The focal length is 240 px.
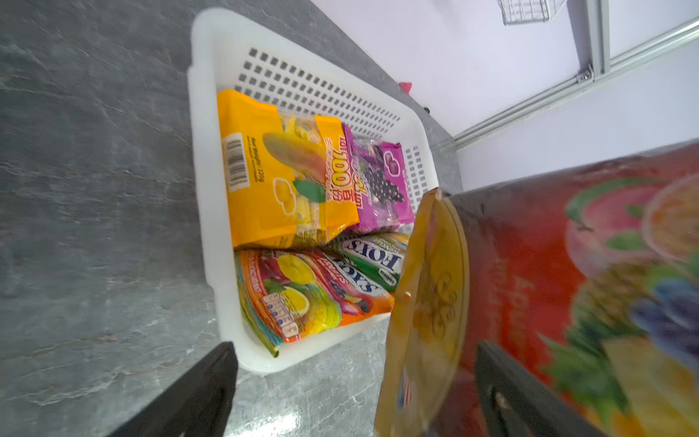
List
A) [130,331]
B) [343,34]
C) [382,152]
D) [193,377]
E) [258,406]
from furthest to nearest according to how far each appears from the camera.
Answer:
1. [343,34]
2. [382,152]
3. [258,406]
4. [130,331]
5. [193,377]

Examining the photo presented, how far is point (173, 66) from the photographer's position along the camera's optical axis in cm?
26.1

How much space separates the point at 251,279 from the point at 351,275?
110 mm

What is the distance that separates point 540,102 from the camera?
0.726 meters

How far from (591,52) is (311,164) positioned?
2.446ft

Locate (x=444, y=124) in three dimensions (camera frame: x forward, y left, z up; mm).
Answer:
(832, -313, 286)

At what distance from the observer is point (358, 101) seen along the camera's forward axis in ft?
1.106

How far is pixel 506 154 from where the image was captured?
0.780 m

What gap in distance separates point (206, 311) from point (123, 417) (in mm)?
81

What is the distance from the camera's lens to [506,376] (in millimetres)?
73

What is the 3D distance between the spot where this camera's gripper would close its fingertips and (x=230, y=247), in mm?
108

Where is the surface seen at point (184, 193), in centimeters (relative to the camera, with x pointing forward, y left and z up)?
(24.2, 16.6, 2.0)

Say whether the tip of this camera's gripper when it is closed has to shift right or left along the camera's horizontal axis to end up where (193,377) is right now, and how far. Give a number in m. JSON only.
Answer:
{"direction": "left", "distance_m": 0.051}

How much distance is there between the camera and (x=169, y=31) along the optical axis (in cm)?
26.6

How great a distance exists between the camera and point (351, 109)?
345mm

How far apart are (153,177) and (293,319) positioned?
18.4 cm

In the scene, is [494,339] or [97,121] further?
[97,121]

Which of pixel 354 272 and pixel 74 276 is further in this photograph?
pixel 354 272

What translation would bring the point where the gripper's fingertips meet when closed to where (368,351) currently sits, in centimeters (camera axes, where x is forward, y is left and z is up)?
(27.0, -2.4, -13.9)

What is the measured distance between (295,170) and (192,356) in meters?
0.185

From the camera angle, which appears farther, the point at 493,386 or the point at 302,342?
the point at 302,342

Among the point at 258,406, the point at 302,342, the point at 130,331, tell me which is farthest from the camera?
the point at 258,406

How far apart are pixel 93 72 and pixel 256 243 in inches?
7.79

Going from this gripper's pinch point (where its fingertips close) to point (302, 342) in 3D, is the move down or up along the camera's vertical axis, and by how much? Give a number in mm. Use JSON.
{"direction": "down", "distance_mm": 33}

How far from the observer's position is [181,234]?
0.764ft

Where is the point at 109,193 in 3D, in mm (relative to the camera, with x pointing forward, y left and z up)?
(203, 202, 16)

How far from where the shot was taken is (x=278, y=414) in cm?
25.8
